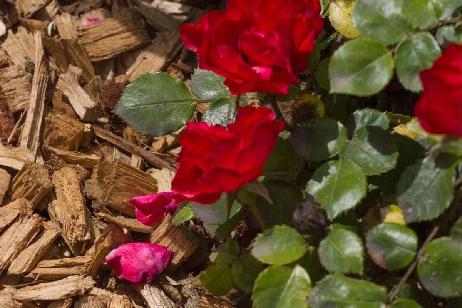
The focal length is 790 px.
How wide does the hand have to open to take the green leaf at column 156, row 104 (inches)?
My estimate is 1.5 in.

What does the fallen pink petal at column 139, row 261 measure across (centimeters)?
Close to 2.6 cm.

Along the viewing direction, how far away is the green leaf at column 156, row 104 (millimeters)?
The green leaf at column 156, row 104 sits about 470 mm away.

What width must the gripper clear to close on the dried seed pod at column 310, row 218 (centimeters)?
It's about 2.0 cm across.

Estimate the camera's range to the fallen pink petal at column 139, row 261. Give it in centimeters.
About 50.2 cm from the camera.

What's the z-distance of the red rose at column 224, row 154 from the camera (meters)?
0.359 m from the camera.

